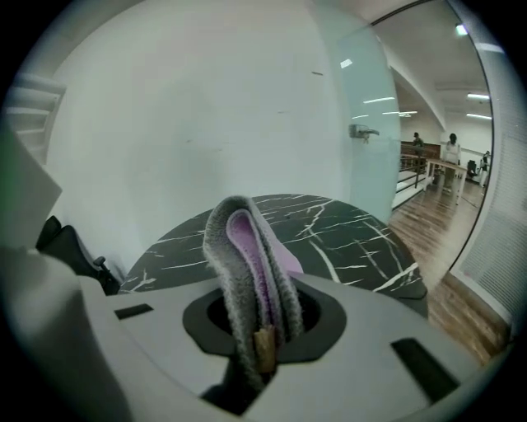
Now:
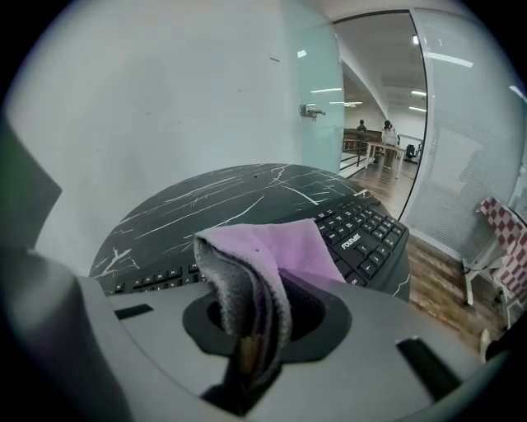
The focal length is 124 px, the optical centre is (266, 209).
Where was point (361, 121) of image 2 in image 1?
[416, 134]
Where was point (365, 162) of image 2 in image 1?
[423, 183]
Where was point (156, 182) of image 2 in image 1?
[197, 205]
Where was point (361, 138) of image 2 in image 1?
[419, 154]
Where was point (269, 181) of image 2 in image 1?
[299, 230]
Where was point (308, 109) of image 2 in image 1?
[359, 129]
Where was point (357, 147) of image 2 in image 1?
[415, 166]
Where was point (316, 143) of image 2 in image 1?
[368, 168]
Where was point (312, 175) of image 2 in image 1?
[355, 226]
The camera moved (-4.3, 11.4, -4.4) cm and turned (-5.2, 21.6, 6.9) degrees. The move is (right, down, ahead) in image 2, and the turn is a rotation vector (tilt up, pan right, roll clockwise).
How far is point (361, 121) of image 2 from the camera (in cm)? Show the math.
In image 1: (416, 134)
Lens distortion: too large to triangulate
Depth ≈ 278.2 cm
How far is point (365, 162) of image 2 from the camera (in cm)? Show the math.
In image 1: (423, 183)
Lens distortion: too large to triangulate
Depth ≈ 293.7 cm
